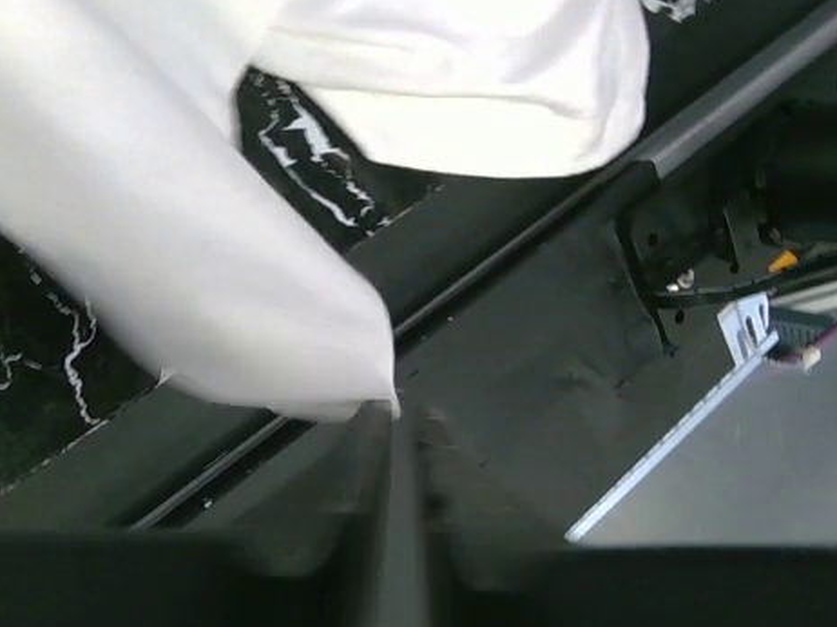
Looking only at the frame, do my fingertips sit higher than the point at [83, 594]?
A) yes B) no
A
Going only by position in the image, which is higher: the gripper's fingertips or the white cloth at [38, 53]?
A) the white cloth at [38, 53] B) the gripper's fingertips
A
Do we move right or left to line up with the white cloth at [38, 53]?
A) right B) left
B
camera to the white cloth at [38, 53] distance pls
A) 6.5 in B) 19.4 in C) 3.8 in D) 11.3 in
A
